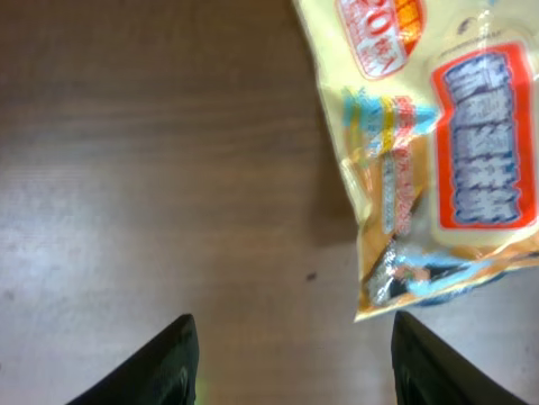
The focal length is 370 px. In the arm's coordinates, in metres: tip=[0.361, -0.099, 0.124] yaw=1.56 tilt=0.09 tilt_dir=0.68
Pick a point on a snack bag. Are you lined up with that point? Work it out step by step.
Snack bag: at (439, 71)
Spot straight below the gripper: (283, 145)
Gap right in the picture ≈ 0.070 m
Gap up in the picture ≈ 0.047 m
Picture right, in the arm's axes = (cos(yaw), sin(yaw)) = (cos(1.56), sin(1.56)) = (0.011, 1.000)
Picture up, in the arm's axes = (-sin(yaw), cos(yaw)) = (-1.000, 0.011)
Move = gap right × picture right + gap up × picture up = 0.070 × (0.011, 1.000) + 0.047 × (-1.000, 0.011) = (-0.046, 0.071) m
Goal = tip + move = (0.361, -0.099) + (-0.046, 0.071) = (0.315, -0.028) m
Distance to move = √((-0.046)² + 0.071²) = 0.085 m
Lined up (within 0.02 m)? 0.085 ≥ 0.02, so no
